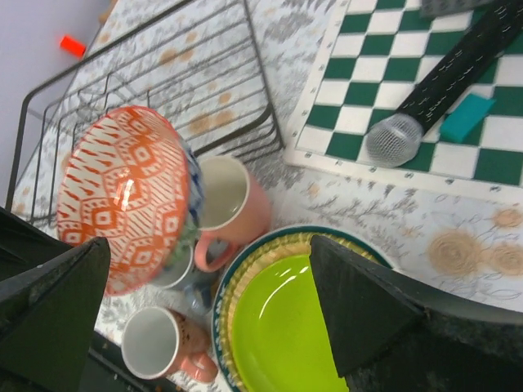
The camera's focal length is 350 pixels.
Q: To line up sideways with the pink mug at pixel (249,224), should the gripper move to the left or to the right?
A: Right.
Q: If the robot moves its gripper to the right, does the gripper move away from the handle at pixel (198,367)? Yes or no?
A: Yes.
